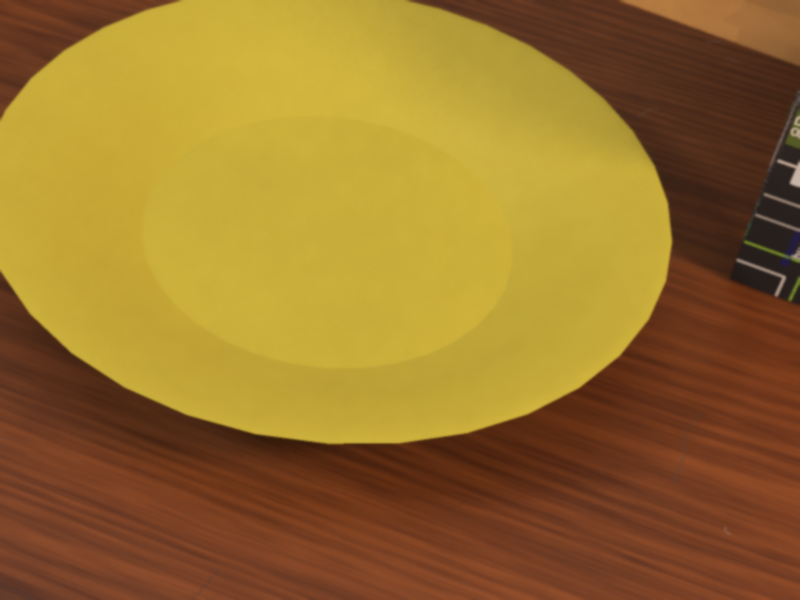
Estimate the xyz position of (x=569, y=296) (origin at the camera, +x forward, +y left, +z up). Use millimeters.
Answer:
(324, -42, 1)

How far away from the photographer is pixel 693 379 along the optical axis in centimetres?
32.7

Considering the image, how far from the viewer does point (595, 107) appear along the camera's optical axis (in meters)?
0.36

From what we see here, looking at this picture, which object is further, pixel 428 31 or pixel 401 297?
pixel 428 31

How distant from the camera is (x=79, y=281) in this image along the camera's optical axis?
1.002ft

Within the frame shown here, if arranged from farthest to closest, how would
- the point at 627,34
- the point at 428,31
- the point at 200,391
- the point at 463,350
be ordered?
the point at 627,34 → the point at 428,31 → the point at 463,350 → the point at 200,391

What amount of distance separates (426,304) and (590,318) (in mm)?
42

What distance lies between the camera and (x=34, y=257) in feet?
0.99

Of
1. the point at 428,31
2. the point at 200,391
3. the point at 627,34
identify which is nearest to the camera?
the point at 200,391

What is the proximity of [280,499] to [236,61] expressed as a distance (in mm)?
144

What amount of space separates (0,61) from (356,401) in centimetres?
16.8

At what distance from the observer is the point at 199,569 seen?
0.892 ft

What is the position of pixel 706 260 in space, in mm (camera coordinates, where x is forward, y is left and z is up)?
(359, -84, 11)

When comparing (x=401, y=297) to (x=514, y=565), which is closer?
(x=514, y=565)

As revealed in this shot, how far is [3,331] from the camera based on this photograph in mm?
311

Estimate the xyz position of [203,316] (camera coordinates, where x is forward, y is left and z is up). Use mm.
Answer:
(316, 47, -4)

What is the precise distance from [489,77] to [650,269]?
89 mm

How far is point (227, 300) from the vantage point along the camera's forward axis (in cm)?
32.1

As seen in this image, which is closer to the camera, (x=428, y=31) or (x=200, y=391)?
(x=200, y=391)

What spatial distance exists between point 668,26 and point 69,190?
21.5 centimetres

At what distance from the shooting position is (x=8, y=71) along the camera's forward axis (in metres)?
0.38

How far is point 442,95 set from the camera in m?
0.38

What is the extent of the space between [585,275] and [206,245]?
96 mm
